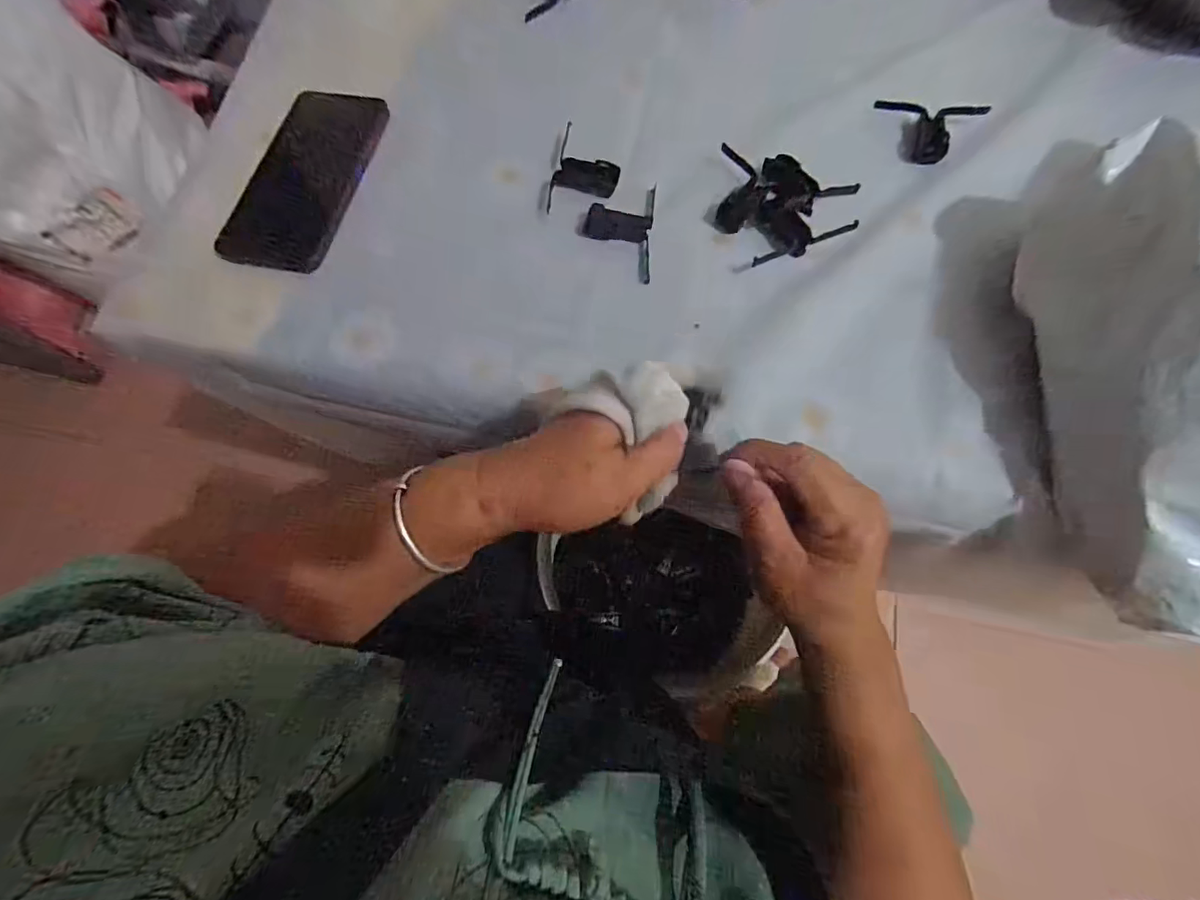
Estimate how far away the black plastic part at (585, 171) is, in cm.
38.3
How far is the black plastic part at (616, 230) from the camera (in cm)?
36.3
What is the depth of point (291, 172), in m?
0.388
